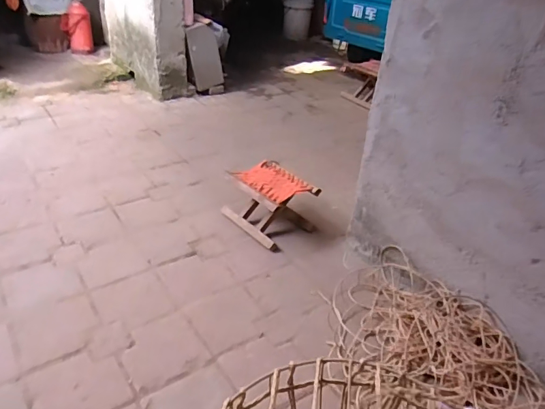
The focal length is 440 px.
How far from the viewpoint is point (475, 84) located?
3.369 ft

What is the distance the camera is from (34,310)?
1.208m

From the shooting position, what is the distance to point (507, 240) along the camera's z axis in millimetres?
1083

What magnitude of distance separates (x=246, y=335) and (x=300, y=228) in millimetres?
571

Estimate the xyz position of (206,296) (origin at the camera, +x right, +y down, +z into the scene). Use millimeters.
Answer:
(-200, 276, 1317)

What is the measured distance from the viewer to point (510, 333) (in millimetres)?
1153

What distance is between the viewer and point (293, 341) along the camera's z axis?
46.63 inches

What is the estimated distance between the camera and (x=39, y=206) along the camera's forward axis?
1.678m

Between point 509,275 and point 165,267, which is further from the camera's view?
point 165,267

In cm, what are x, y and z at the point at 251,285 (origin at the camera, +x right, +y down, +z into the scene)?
(-6.8, 25.4, 137.7)

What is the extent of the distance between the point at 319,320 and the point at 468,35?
82.4 cm

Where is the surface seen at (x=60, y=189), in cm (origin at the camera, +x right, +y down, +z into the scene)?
(-86.5, -6.3, 178.9)

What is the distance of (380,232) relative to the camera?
1431 millimetres

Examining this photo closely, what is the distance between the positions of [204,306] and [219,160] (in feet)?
3.166

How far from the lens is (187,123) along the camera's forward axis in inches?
98.29

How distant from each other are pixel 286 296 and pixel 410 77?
0.725m

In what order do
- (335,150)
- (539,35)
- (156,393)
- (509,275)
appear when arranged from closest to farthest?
(539,35) → (156,393) → (509,275) → (335,150)

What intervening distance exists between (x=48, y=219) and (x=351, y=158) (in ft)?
4.375

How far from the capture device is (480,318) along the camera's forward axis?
118.3 cm

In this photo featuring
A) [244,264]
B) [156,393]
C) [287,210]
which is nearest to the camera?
[156,393]

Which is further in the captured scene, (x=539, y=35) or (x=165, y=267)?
(x=165, y=267)

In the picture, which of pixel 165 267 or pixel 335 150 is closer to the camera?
pixel 165 267

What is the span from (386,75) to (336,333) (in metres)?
0.728
